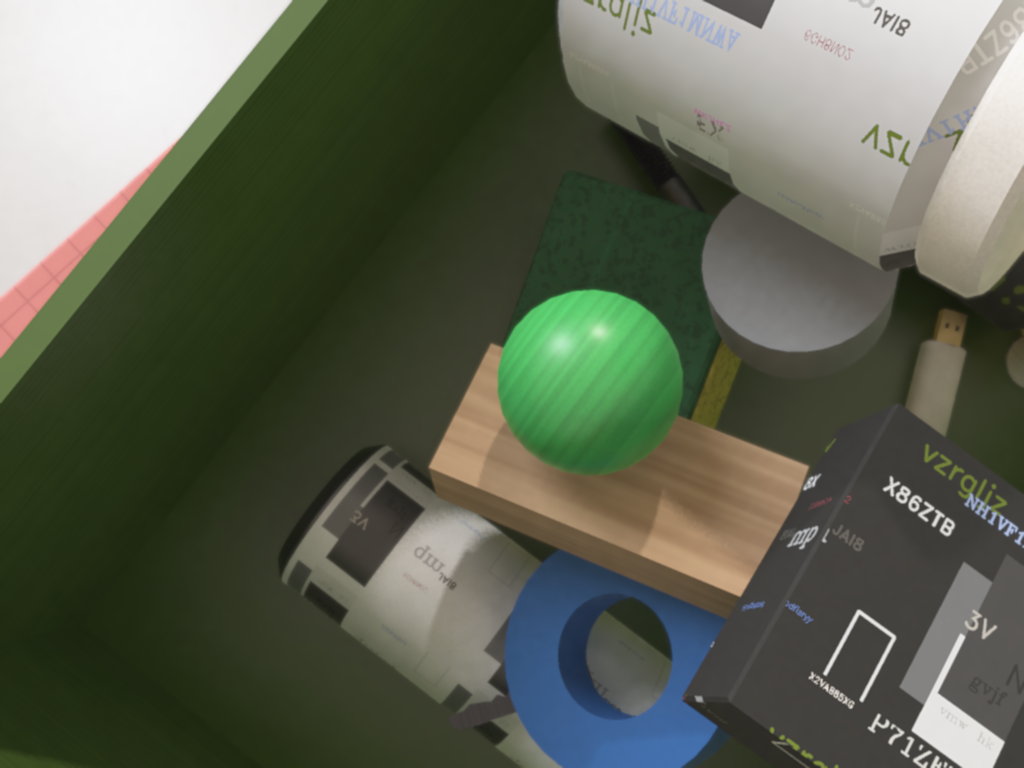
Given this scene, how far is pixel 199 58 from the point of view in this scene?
1.275 metres

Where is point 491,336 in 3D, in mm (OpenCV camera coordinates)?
(-7, -16, 397)

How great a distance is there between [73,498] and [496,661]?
0.410ft

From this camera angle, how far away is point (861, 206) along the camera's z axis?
235 mm

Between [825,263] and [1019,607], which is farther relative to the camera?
[825,263]

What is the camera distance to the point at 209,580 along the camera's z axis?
0.387 metres

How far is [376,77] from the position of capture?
29.0cm

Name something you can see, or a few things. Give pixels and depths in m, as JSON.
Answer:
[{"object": "can", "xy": [440, 594], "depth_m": 0.334}, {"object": "plug", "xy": [938, 372], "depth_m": 0.384}]

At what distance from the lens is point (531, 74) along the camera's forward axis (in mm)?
409

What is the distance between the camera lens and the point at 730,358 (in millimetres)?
343

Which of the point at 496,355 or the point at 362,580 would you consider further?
the point at 362,580

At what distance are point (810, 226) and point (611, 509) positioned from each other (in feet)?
0.264

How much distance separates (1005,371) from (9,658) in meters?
0.329

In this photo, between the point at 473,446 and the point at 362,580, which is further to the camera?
the point at 362,580

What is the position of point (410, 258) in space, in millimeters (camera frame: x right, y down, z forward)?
(-35, -44, 400)

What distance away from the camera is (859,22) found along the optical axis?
0.719 ft

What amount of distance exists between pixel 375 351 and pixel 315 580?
0.090m

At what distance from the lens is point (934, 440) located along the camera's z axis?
0.254 m
